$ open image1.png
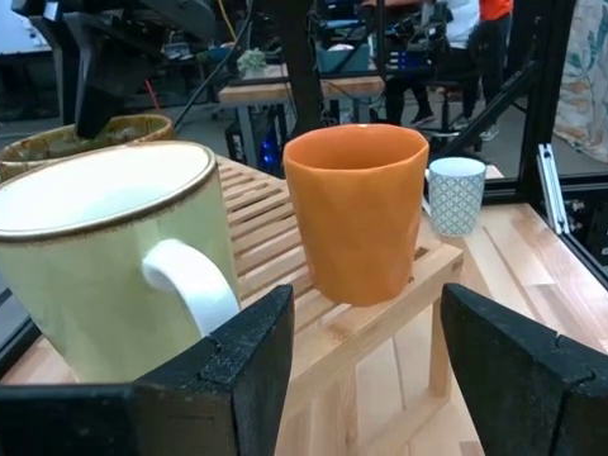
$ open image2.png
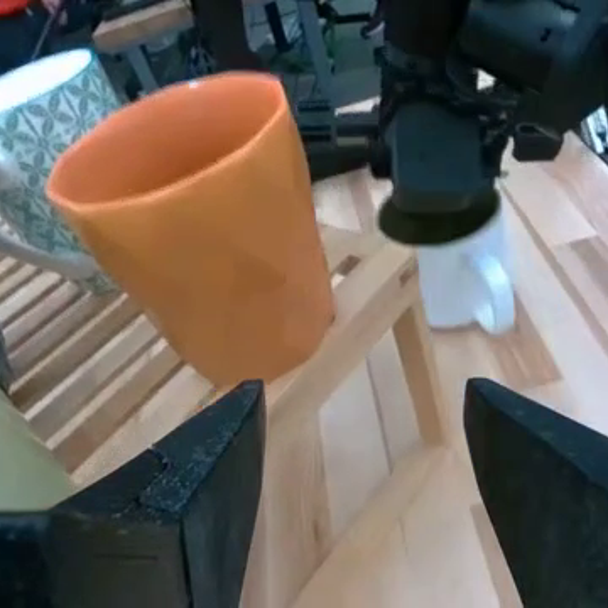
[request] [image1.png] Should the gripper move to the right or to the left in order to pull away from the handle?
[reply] Right.
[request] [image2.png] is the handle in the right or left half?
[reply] Right.
